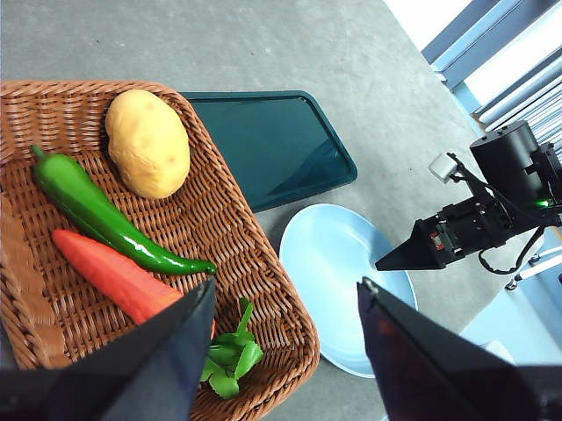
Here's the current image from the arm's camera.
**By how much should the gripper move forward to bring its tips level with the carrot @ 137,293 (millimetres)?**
approximately 133 mm

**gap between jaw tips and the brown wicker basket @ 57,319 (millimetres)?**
approximately 221 mm

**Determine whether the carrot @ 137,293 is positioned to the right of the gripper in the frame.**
nope

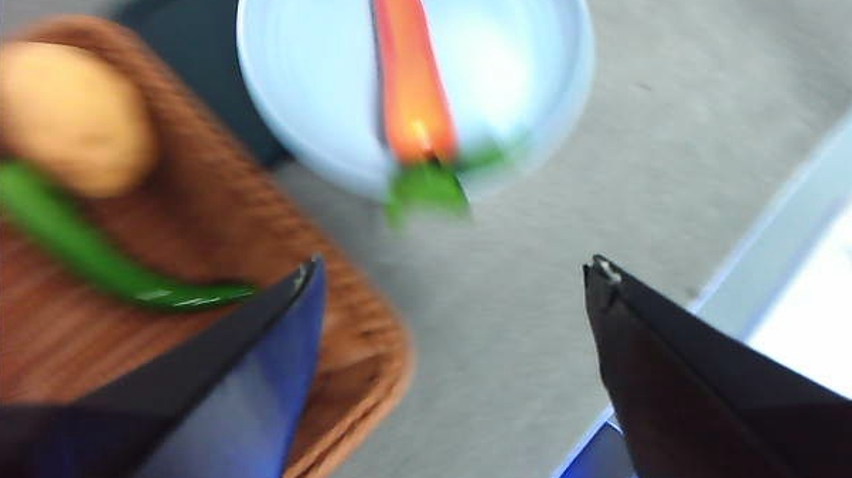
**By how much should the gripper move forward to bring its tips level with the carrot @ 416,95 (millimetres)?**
approximately 245 mm

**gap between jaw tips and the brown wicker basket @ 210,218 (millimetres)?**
approximately 287 mm

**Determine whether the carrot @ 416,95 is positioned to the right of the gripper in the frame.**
nope

